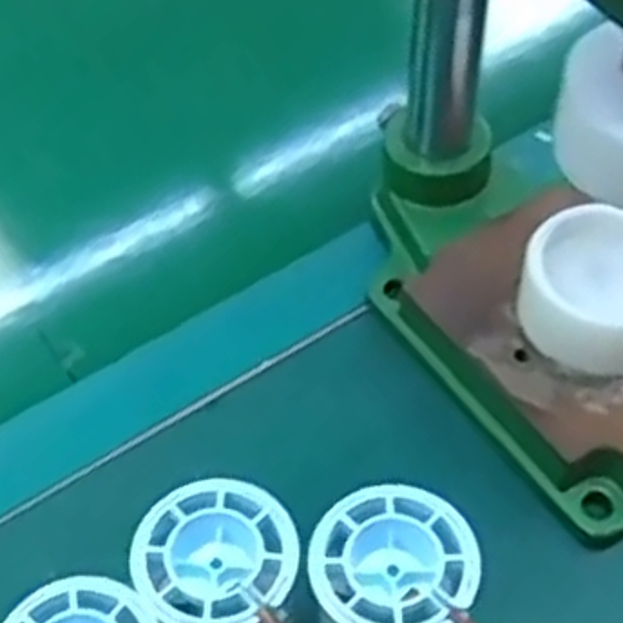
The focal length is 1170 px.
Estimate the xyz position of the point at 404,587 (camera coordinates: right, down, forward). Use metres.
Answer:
(0.031, 0.094, 0.397)

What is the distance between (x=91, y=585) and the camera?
1.273 ft

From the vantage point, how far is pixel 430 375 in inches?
19.66

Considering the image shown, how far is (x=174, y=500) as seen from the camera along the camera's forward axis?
40.4 centimetres

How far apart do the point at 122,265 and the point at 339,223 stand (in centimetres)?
10.6

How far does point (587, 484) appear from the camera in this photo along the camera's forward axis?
453 millimetres

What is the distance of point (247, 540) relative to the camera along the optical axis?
0.401 m

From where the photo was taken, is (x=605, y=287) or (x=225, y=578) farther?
(x=605, y=287)

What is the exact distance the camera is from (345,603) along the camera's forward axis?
383 millimetres

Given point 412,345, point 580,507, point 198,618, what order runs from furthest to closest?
point 412,345 > point 580,507 > point 198,618

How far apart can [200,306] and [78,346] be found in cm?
6.0

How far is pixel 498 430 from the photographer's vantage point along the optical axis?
46.6cm

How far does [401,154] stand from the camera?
516 millimetres

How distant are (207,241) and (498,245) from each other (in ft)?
0.492

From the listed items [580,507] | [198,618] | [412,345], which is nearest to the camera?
[198,618]

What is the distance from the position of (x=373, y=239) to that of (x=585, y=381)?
131mm

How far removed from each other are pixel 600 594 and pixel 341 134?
262 millimetres

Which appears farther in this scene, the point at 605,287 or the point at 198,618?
the point at 605,287

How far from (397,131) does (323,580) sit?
212 mm

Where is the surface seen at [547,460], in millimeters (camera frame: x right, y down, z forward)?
(90, 57, 451)

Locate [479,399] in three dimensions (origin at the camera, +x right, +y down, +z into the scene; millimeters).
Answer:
(67, 35, 472)

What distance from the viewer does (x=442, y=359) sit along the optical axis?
0.484m

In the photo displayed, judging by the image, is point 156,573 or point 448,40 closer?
point 156,573
